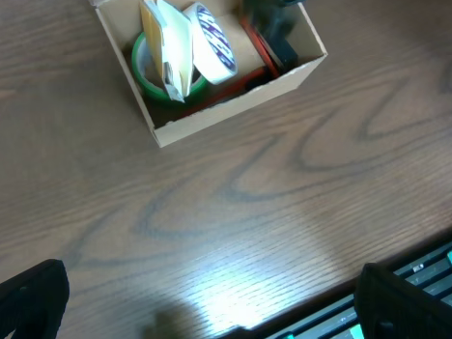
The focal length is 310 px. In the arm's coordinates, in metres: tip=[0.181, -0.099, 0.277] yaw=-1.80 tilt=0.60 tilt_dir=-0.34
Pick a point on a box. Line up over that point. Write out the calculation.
Box: pixel (118, 8)
Spot straight below the gripper: (190, 228)
Error right in the picture ~ -0.079 m
Error up in the picture ~ 0.224 m
Picture right, in the arm's axes = (cos(yaw), sin(yaw)) = (cos(-1.80), sin(-1.80)) = (-0.227, -0.974)
Picture up, in the arm's axes = (-sin(yaw), cos(yaw)) = (0.974, -0.227)
Move = error right * picture right + error up * picture up = -0.079 * (-0.227, -0.974) + 0.224 * (0.974, -0.227) = (0.236, 0.026) m
Target = tip + move = (0.181, -0.099) + (0.236, 0.026) = (0.417, -0.073) m
Distance to move = sqrt(0.236**2 + 0.026**2) = 0.237 m
Already lined up (within 0.02 m)? 0.237 >= 0.02, so no
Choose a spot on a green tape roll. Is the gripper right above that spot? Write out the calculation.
Green tape roll: pixel (142, 61)
Spot straight below the gripper: (190, 228)
Error right in the picture ~ -0.057 m
Error up in the picture ~ 0.185 m
Picture right, in the arm's axes = (cos(yaw), sin(yaw)) = (cos(-1.80), sin(-1.80)) = (-0.227, -0.974)
Picture up, in the arm's axes = (-sin(yaw), cos(yaw)) = (0.974, -0.227)
Move = error right * picture right + error up * picture up = -0.057 * (-0.227, -0.974) + 0.185 * (0.974, -0.227) = (0.193, 0.014) m
Target = tip + move = (0.181, -0.099) + (0.193, 0.014) = (0.374, -0.085) m
Distance to move = sqrt(0.193**2 + 0.014**2) = 0.194 m
Lined up (within 0.02 m)? 0.194 >= 0.02, so no
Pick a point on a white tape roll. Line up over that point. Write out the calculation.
White tape roll: pixel (214, 62)
Spot straight below the gripper: (190, 228)
Error right in the picture ~ 0.022 m
Error up in the picture ~ 0.176 m
Picture right, in the arm's axes = (cos(yaw), sin(yaw)) = (cos(-1.80), sin(-1.80)) = (-0.227, -0.974)
Picture up, in the arm's axes = (-sin(yaw), cos(yaw)) = (0.974, -0.227)
Move = error right * picture right + error up * picture up = 0.022 * (-0.227, -0.974) + 0.176 * (0.974, -0.227) = (0.166, -0.061) m
Target = tip + move = (0.181, -0.099) + (0.166, -0.061) = (0.347, -0.160) m
Distance to move = sqrt(0.166**2 + (-0.061)**2) = 0.177 m
Already lined up (within 0.02 m)? 0.177 >= 0.02, so no
